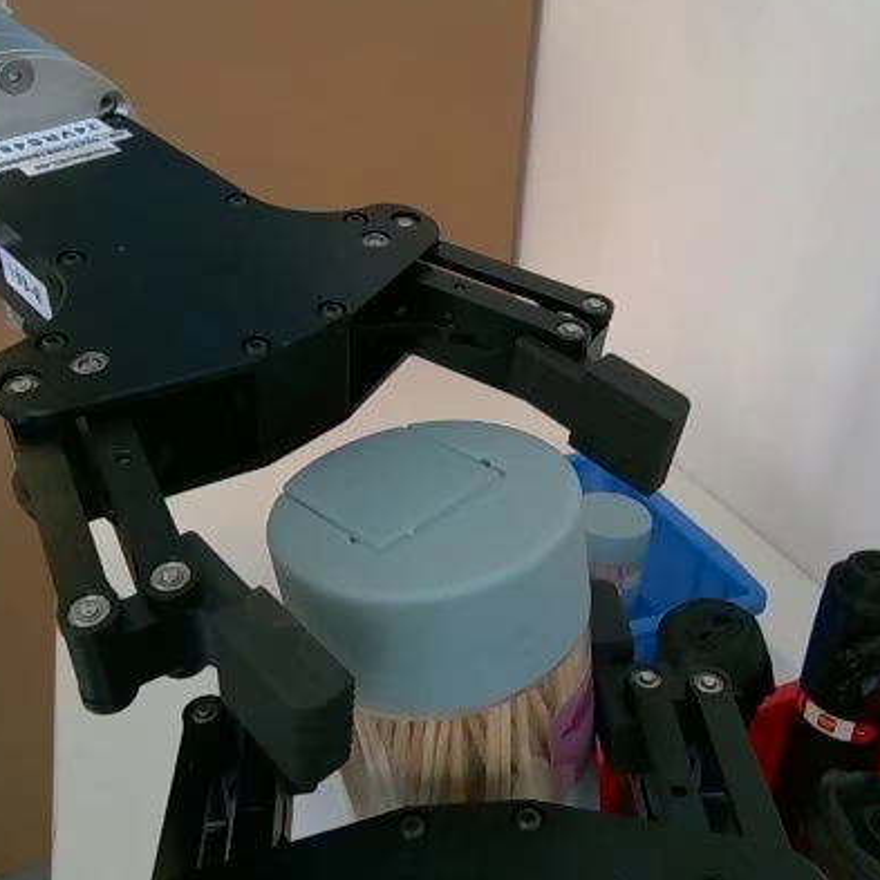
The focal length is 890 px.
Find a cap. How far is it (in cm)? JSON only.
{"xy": [426, 543], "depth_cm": 12.3}
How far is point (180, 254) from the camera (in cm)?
16.1
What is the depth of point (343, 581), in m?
0.119
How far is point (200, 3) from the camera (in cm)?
75.7
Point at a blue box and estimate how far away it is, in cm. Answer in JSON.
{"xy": [686, 569], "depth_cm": 53.6}
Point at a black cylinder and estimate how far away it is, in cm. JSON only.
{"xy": [874, 610], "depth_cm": 34.9}
